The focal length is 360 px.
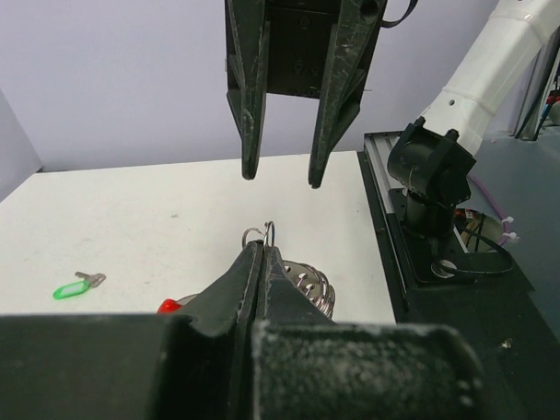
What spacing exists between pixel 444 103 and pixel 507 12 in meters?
0.106

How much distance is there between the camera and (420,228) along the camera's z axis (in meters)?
0.481

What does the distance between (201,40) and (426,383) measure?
0.719 metres

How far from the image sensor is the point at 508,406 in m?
0.320

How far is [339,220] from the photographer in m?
0.551

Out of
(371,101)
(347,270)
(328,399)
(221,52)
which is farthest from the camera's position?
(371,101)

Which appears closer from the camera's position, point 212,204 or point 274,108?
point 212,204

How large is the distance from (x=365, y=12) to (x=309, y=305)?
0.448ft

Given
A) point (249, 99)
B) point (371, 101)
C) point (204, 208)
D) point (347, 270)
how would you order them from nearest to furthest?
point (249, 99), point (347, 270), point (204, 208), point (371, 101)

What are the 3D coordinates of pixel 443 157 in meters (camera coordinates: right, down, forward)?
(0.176, -0.057, 0.390)

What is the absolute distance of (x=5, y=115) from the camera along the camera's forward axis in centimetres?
73.5

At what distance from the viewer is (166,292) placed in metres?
0.469

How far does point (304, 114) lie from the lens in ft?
2.390

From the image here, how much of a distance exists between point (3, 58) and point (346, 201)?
0.715 meters

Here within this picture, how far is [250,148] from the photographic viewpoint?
0.542 feet

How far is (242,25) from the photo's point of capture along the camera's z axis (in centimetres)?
16.2

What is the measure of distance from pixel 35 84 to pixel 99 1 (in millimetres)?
231

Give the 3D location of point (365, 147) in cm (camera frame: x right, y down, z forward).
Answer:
(17.5, -12.8, 74.6)

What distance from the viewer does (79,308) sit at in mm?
460

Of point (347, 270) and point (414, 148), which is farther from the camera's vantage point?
point (347, 270)

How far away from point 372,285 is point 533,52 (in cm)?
30.7

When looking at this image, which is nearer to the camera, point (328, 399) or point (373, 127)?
point (328, 399)

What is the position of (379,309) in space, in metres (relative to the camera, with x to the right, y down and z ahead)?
(0.114, 0.115, 0.416)
